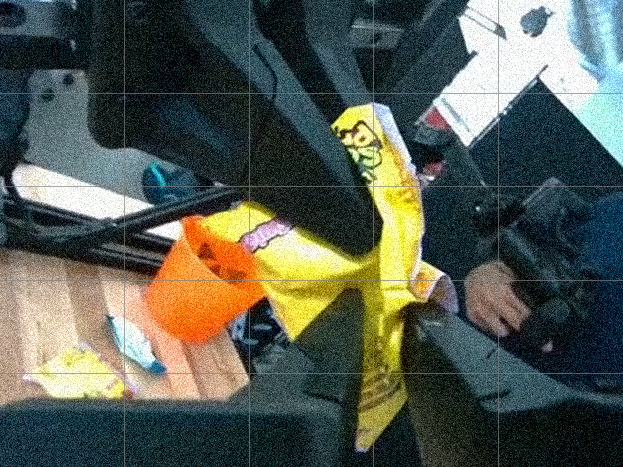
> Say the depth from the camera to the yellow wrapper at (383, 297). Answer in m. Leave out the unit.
0.098
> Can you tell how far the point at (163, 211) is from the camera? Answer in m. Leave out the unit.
0.607
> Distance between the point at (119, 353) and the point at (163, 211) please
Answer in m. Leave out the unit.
0.186
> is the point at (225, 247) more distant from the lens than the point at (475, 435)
Yes
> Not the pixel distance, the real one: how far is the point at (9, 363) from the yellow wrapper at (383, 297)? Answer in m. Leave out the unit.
0.457
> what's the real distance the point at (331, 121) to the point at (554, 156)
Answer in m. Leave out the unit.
1.761
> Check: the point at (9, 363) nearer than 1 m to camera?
Yes
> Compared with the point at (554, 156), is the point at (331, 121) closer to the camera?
Yes
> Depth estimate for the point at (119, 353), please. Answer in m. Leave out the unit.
0.524
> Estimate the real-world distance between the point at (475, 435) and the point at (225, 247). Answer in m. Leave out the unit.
0.609
